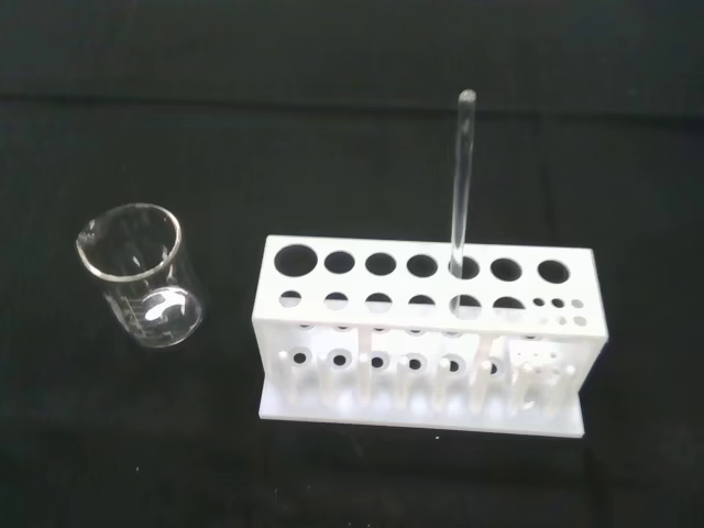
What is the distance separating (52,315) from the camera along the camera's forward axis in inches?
21.48

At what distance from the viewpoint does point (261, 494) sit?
456 mm

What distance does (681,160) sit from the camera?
64.5 centimetres

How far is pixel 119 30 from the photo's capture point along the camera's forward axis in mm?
779

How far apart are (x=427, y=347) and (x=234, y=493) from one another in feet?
0.567

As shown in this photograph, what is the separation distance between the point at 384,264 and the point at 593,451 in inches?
7.68

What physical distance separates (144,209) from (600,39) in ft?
1.805

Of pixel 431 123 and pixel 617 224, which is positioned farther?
pixel 431 123

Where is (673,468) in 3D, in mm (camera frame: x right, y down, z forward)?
(218, 139, 464)

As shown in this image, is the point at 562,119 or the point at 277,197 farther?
the point at 562,119

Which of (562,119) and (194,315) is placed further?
(562,119)

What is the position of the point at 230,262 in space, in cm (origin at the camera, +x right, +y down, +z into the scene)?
(-10.7, -0.2, 57.6)

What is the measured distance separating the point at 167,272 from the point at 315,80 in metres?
0.340

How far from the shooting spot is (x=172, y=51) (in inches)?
29.74

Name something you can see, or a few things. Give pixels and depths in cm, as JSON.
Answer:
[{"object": "white test tube rack", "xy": [429, 330], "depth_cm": 43.3}]

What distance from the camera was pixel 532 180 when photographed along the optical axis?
0.630 m

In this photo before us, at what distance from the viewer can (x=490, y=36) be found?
0.766 meters

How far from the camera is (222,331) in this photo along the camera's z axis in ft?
1.752
